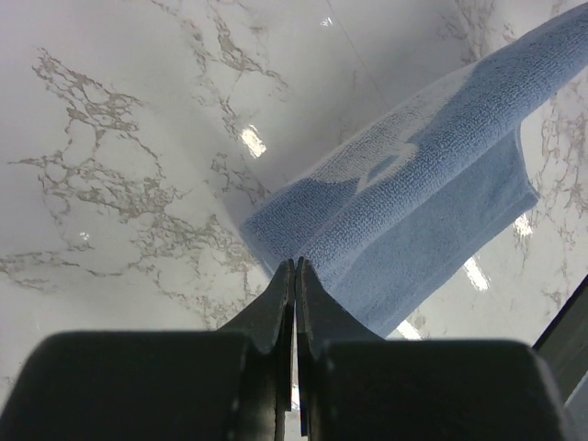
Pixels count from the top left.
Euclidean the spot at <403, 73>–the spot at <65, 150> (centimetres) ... 22.2
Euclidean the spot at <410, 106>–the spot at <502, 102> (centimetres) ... 4.5
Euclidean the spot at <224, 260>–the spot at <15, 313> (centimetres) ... 11.2
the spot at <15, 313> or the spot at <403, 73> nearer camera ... spot at <15, 313>
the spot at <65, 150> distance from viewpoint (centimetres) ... 18.2
